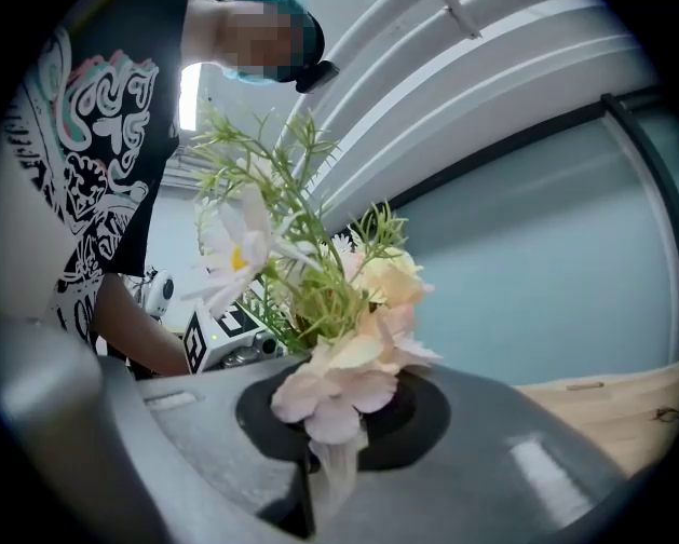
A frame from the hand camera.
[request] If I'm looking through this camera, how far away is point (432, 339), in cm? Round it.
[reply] 88 centimeters.
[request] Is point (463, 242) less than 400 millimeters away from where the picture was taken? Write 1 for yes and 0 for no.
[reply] 0
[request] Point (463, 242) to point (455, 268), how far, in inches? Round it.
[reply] 6 inches.
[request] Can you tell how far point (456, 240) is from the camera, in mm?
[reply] 818 millimeters.
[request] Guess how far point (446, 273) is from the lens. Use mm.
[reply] 858 millimeters.
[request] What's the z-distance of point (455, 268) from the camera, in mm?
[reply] 817 millimeters.
